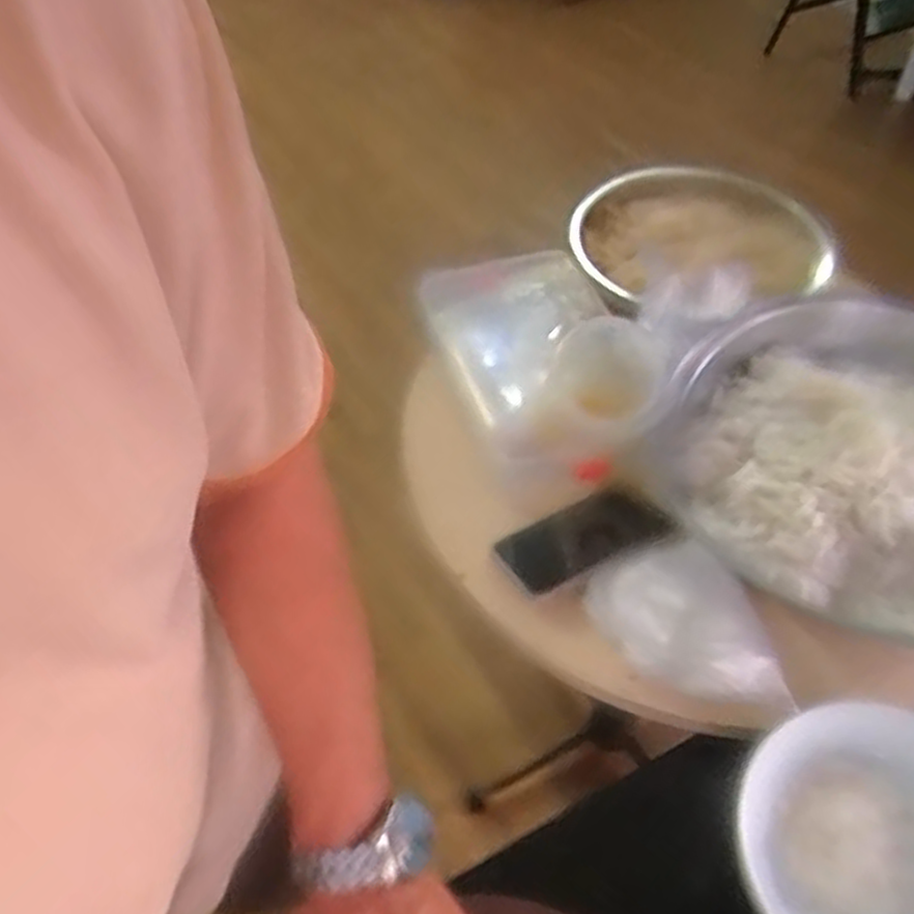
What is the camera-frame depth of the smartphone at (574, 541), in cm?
61.8
